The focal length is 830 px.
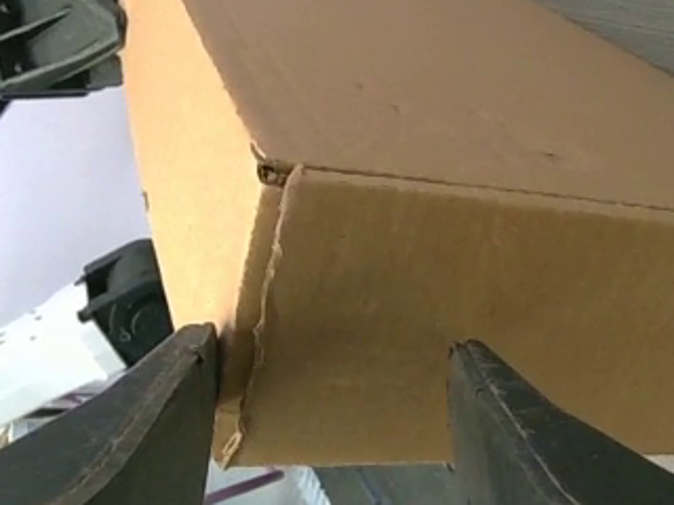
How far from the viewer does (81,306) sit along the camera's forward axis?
0.56 m

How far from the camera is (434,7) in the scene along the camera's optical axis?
0.928ft

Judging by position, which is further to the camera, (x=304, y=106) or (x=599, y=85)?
(x=599, y=85)

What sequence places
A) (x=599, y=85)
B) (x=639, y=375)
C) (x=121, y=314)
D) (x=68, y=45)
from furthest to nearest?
(x=121, y=314) > (x=68, y=45) > (x=599, y=85) > (x=639, y=375)

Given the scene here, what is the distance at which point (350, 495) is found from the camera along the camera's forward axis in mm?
513

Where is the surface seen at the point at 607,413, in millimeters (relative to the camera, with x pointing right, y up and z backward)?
(56, -34, -171)

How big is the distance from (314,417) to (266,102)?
0.06m

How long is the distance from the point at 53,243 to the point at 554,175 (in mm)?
783

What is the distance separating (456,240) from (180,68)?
0.10 meters

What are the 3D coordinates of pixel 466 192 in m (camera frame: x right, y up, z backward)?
(0.021, 0.010, -0.136)

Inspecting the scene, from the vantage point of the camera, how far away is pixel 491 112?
0.18 metres

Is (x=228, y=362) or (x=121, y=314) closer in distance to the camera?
(x=228, y=362)

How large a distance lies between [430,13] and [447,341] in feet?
0.52

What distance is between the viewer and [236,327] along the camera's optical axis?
135 millimetres

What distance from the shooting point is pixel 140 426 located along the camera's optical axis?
95 mm

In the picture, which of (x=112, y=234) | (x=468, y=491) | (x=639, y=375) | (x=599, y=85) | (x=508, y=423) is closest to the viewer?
(x=508, y=423)

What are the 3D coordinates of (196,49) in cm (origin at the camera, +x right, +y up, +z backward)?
(-3.1, 4.5, -18.3)

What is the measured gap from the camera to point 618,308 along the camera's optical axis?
0.16 metres

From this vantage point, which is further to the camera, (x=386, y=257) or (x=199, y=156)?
(x=199, y=156)

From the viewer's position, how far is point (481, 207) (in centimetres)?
13.6

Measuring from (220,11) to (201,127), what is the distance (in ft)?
0.16

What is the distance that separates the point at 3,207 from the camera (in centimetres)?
83.2

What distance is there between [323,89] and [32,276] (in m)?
0.77
